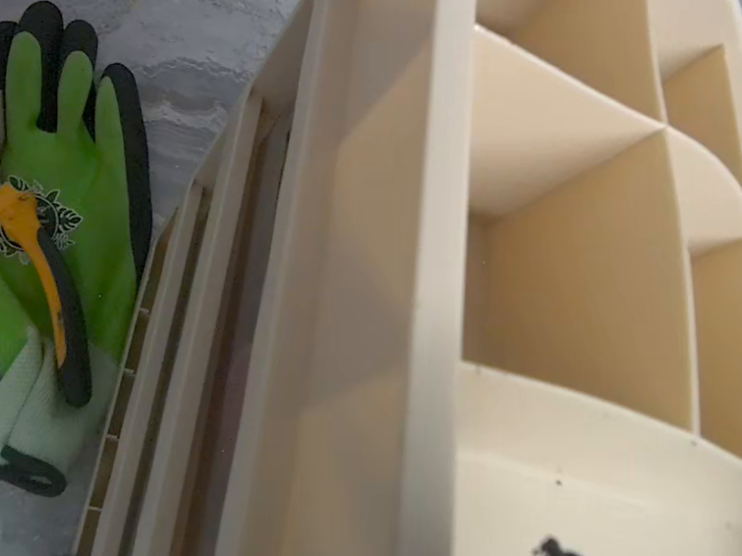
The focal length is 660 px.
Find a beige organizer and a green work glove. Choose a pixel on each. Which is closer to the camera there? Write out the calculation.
Beige organizer: pixel (459, 263), depth ~ 9.4 cm
Green work glove: pixel (72, 116), depth ~ 35.6 cm
Depths: 9.4 < 35.6
Closer: beige organizer
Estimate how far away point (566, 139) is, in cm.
15.3
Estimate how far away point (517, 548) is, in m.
0.143
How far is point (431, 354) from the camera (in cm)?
8.8
